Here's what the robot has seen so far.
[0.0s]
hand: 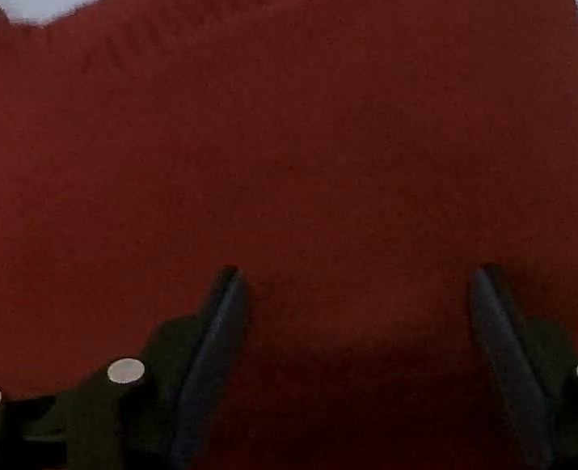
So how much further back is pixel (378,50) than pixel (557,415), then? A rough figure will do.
About 0.06m.
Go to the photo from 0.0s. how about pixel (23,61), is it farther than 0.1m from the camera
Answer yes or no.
Yes.
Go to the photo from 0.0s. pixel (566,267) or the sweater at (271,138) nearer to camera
Pixel (566,267).
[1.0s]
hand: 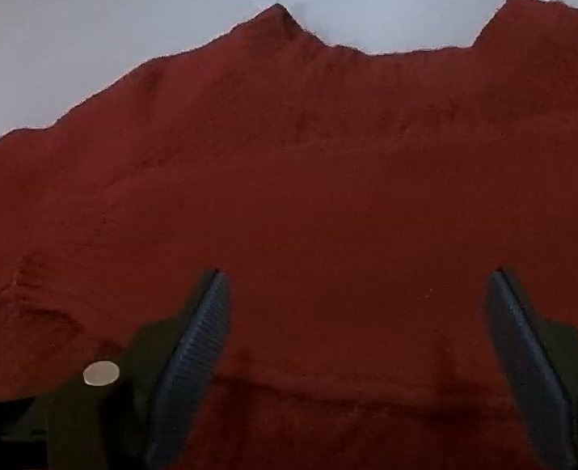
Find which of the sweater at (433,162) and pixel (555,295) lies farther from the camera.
The sweater at (433,162).
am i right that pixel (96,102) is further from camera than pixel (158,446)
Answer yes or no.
Yes.
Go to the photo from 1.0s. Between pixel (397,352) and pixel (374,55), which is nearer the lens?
Pixel (397,352).
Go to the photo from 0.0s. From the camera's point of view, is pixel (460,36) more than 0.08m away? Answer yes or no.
Yes.
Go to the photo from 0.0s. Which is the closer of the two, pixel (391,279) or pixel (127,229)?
Pixel (391,279).
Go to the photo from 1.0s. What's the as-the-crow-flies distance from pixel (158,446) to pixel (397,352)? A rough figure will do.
About 0.11m.
